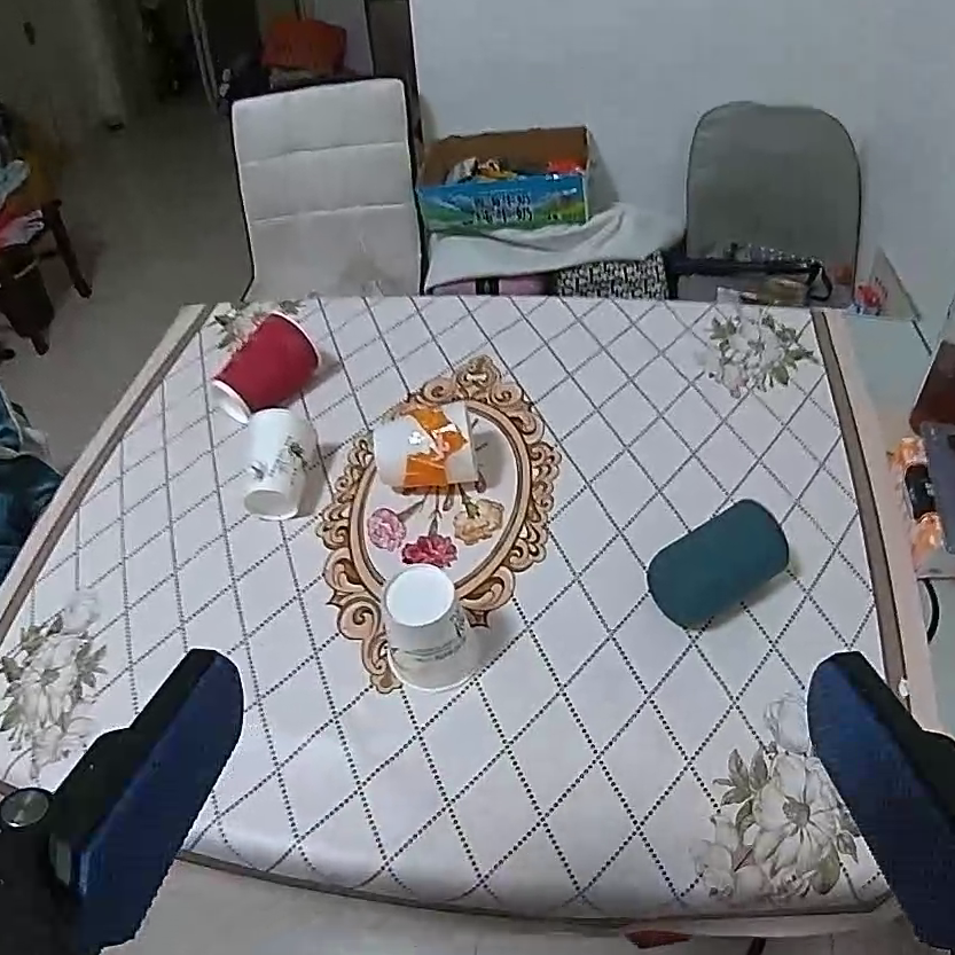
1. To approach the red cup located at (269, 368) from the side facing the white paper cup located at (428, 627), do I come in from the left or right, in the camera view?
Right.
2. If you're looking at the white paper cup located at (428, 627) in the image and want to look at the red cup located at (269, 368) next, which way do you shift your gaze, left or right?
Left.
